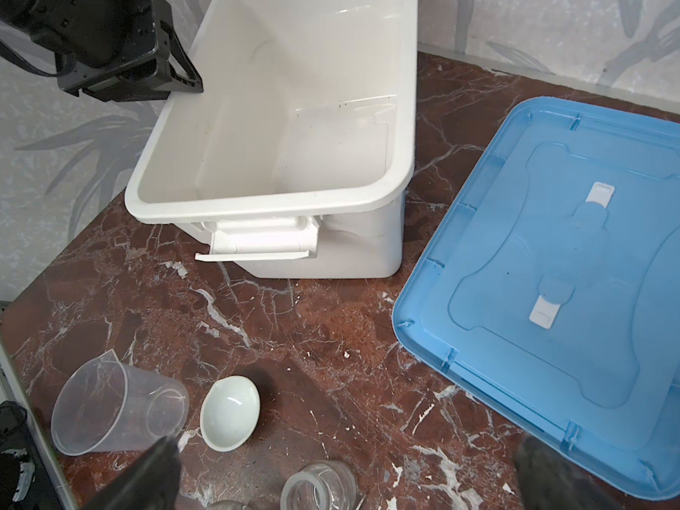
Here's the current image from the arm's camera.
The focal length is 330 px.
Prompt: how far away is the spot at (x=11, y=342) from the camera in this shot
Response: approx. 48.6 cm

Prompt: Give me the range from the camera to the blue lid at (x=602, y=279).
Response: approx. 30.9 cm

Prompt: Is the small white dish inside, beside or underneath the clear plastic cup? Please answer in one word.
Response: Beside

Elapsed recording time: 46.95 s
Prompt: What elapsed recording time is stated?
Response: The stated elapsed recording time is 46.95 s.

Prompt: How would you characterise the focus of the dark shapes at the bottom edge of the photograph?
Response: Blurred and out of focus

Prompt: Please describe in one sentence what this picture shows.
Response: The picture shows a reddish-brown marbled surface holding an open white plastic bin, a blue plastic lid, a clear plastic cup, a small white dish and a glass container, with black robotic gripper parts in view.

